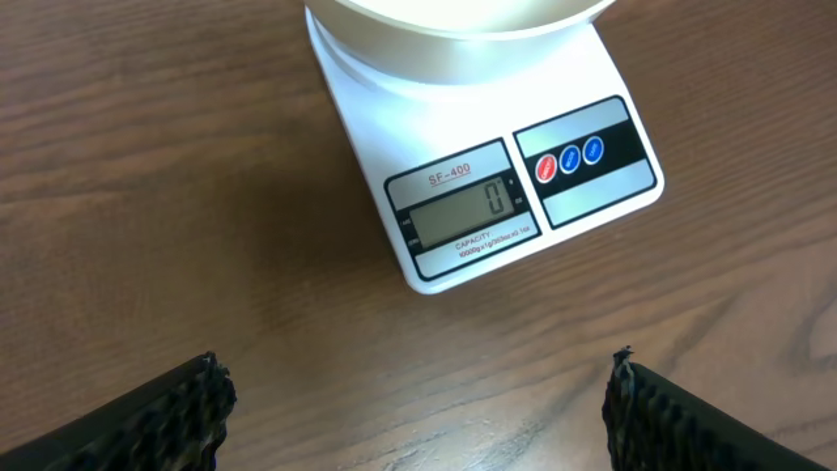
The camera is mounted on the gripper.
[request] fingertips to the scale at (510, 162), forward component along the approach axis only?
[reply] 145 millimeters
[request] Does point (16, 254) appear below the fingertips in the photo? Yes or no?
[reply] no
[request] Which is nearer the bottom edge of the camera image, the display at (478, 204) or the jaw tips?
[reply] the jaw tips
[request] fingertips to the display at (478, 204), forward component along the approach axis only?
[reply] 132 millimeters
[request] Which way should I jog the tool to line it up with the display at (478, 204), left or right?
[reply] right
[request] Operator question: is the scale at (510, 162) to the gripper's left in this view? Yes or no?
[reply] no
